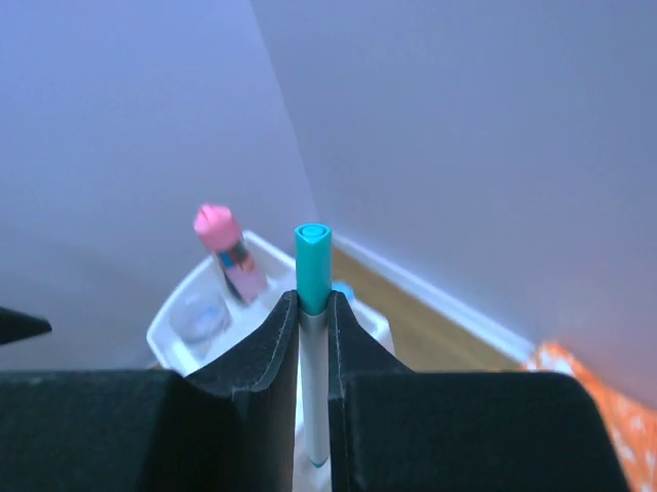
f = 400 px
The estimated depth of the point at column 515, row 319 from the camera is fifty-nine centimetres.
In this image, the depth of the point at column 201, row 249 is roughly seventy-five centimetres.
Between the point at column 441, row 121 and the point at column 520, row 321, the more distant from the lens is the point at column 520, row 321.
